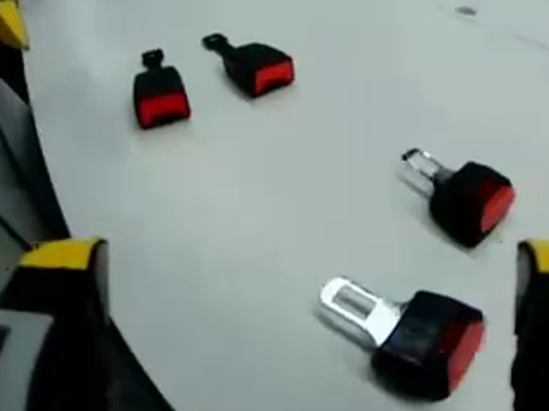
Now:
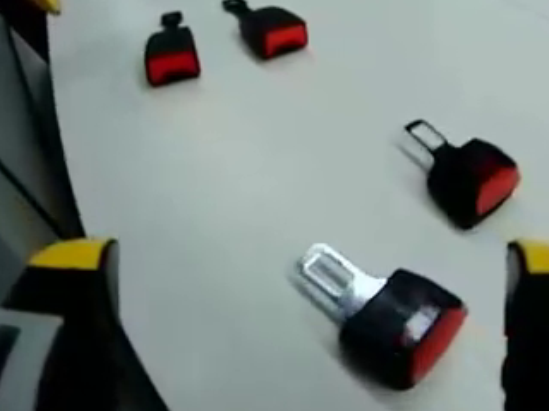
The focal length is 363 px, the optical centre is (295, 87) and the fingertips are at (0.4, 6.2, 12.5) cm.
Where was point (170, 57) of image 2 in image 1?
[159, 98]
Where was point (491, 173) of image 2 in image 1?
[490, 193]
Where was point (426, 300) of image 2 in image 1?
[450, 317]
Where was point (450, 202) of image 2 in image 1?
[453, 224]
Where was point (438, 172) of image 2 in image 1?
[439, 196]
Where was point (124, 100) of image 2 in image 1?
[117, 144]
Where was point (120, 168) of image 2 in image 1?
[121, 216]
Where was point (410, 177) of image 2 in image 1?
[412, 204]
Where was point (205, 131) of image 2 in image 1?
[203, 173]
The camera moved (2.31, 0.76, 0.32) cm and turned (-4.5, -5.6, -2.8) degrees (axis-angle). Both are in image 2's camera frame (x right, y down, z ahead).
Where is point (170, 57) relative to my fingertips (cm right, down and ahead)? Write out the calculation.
In image 1: (159, 98)
Lens distortion: small
With the camera's turn undone = (159, 98) rotated by (4.5, 5.6, 2.8) degrees = (198, 64)
Shift in x = 198 - 170 = 28 px
Pixels from centre = 198 - 295 = -97 px
Depth = (focal length * move right - pixels from centre * move ahead) / shift = (363 * 2.31 - (-97) * 0.32) / 28 = (838.53 - (-31.04)) / 28 = 869.57 / 28 = 31.1 cm
Right of the camera: about -11.2 cm
Down from the camera: about -2.7 cm
From the fingertips = (right, down, depth) - fingertips = (-11.2, -2.7, 31.1) - (0.4, 6.2, 12.5) = (-11.6, -8.9, 18.6) cm
Between the fingers? no
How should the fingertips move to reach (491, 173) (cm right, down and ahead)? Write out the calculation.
In image 1: (490, 193)
Lens distortion: too large to triangulate
Estimated depth: about 18.3 cm
Right of the camera: about 11.3 cm
Down from the camera: about 4.9 cm
From the fingertips = (right, down, depth) - fingertips = (11.3, 4.9, 18.3) - (0.4, 6.2, 12.5) = (10.9, -1.3, 5.8) cm
Between the fingers? no
